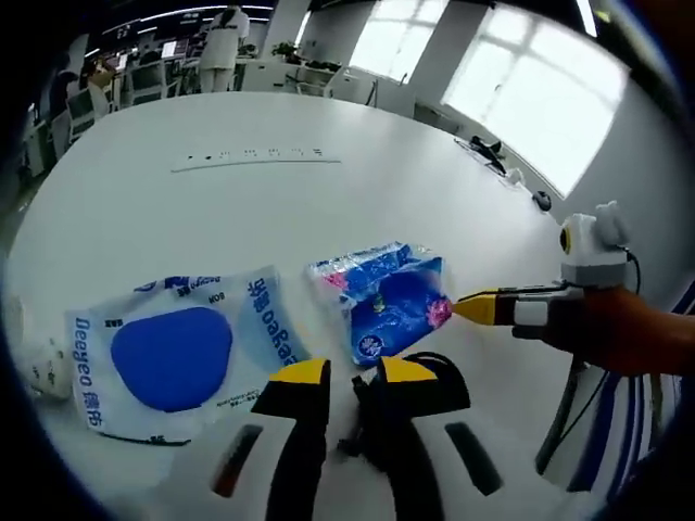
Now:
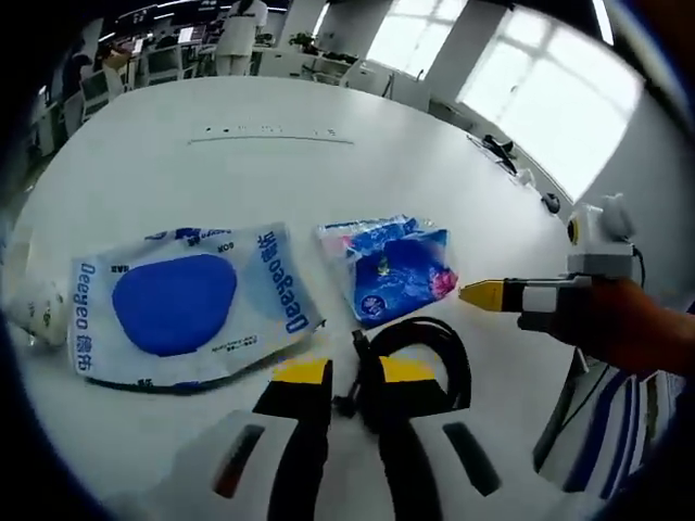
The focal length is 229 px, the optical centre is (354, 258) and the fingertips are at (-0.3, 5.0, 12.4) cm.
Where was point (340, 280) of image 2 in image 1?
[335, 323]
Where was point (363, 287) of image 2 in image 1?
[359, 327]
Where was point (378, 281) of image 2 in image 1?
[374, 320]
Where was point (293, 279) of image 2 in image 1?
[288, 332]
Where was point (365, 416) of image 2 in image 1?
[368, 453]
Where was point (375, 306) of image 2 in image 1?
[372, 347]
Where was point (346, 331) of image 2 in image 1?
[345, 377]
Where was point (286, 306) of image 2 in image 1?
[284, 359]
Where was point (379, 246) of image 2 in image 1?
[374, 287]
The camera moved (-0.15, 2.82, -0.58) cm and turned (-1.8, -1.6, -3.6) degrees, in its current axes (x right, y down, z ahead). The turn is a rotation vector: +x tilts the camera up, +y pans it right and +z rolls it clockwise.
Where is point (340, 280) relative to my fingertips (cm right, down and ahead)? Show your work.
Match in image 1: (335, 323)
Lens distortion: small
Corrected for the turn = (335, 323) rotated by (1.8, 1.6, 3.6) degrees = (338, 314)
Disparity in y = 314 - 280 = 34 px
Pixels from centre = 314 - 258 = 56 px
Depth = (focal length * move down - pixels from centre * move ahead) / disparity = (229 * 2.82 - 56 * (-0.58)) / 34 = (645.78 - (-32.48)) / 34 = 678.26 / 34 = 19.9 cm
Right of the camera = (x - centre x) * depth / focal length = (340 - 354) * 19.9 / 229 = -1.2 cm
Down from the camera = (y - centre y) * depth / focal length = (280 - 258) * 19.9 / 229 = 1.9 cm
From the fingertips = (right, down, depth) - fingertips = (-1.2, 1.9, 19.9) - (-0.3, 5.0, 12.4) = (-0.9, -3.1, 7.5) cm
If I closed now, would that point be between the fingertips? no
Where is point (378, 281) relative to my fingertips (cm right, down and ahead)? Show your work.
Match in image 1: (374, 320)
Lens distortion: small
Corrected for the turn = (374, 320) rotated by (1.8, 1.6, 3.6) degrees = (377, 314)
Disparity in y = 314 - 281 = 33 px
Pixels from centre = 314 - 258 = 56 px
Depth = (focal length * move down - pixels from centre * move ahead) / disparity = (229 * 2.82 - 56 * (-0.58)) / 33 = (645.78 - (-32.48)) / 33 = 678.26 / 33 = 20.6 cm
Right of the camera = (x - centre x) * depth / focal length = (378 - 354) * 20.6 / 229 = 2.2 cm
Down from the camera = (y - centre y) * depth / focal length = (281 - 258) * 20.6 / 229 = 2.1 cm
From the fingertips = (right, down, depth) - fingertips = (2.2, 2.1, 20.6) - (-0.3, 5.0, 12.4) = (2.5, -2.9, 8.2) cm
If I closed now, would that point be between the fingertips? no
